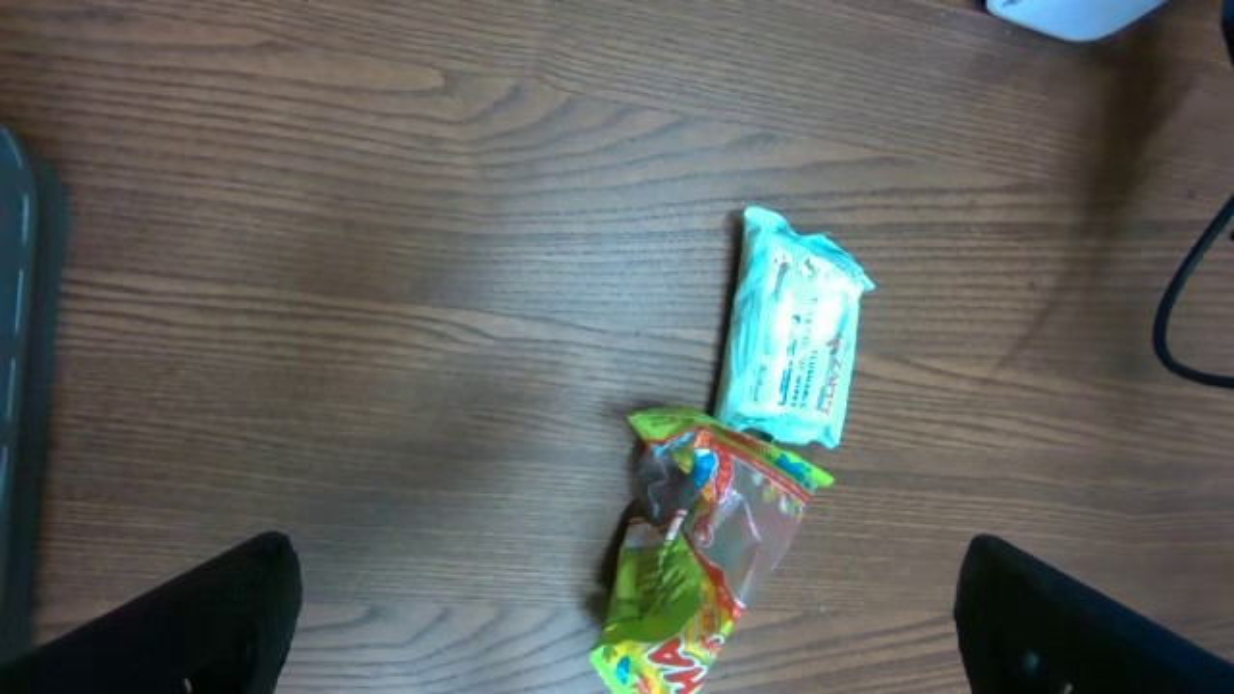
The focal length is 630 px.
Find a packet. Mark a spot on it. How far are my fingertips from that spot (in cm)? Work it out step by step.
Where the fingertips would meet: at (613, 570), depth ≈ 9.5 cm
Packet: at (803, 282), depth ≈ 33.6 cm
Forward = object depth − fingertip depth = 33.6 − 9.5 = 24.1 cm
Right of the fingertips ≈ 9.9 cm
Down from the fingertips ≈ -6.9 cm
Straight-line distance = √(forward² + right² + down²) = √(24.1² + 9.9² + (-6.9)²) = 27.0 cm
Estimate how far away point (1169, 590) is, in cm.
44.1
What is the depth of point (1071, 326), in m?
0.411
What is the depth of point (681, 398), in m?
0.360
